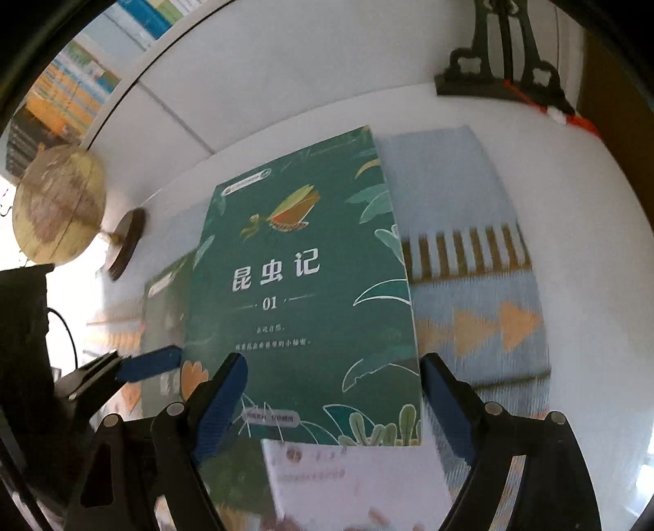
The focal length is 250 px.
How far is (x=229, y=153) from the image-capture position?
27.2 centimetres

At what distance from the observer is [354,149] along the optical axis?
17.3 cm

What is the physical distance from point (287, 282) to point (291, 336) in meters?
0.033

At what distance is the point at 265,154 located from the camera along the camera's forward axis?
0.234 meters

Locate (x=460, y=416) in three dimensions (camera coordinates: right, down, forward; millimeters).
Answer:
(43, 43, 68)

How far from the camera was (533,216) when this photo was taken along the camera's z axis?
0.115 metres

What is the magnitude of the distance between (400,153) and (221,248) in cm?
15.8

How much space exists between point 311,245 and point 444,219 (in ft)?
0.274

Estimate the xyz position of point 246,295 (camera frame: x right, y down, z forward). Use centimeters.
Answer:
(-5.5, 0.4, 15.8)

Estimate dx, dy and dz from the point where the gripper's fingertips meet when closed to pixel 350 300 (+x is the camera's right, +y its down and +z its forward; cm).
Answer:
(0.9, -3.1, 0.0)

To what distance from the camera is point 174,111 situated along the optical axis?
0.216 metres

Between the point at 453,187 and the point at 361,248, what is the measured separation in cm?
7.8

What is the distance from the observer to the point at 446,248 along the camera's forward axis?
132 mm

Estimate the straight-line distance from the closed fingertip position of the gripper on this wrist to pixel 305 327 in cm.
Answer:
2.2

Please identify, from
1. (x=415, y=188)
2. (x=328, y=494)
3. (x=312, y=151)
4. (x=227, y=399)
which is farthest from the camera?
(x=312, y=151)

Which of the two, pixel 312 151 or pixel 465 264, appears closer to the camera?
pixel 465 264

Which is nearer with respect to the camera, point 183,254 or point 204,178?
point 183,254

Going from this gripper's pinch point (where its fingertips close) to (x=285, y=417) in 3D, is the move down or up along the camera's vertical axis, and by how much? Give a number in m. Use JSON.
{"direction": "down", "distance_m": 0.032}

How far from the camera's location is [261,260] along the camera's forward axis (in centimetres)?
16.3

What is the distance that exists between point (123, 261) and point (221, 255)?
271mm

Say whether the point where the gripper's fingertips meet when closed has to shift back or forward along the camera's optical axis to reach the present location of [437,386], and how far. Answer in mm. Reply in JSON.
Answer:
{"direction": "back", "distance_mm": 40}

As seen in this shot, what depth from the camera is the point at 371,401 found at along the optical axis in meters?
0.108

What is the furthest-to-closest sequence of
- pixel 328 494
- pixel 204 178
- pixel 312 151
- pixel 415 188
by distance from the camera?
1. pixel 204 178
2. pixel 312 151
3. pixel 415 188
4. pixel 328 494

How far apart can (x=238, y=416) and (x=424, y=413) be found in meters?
0.105

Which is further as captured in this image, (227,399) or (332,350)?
(332,350)

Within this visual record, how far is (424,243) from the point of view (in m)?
0.138

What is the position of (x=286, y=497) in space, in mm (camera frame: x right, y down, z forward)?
(-27, 128, 114)
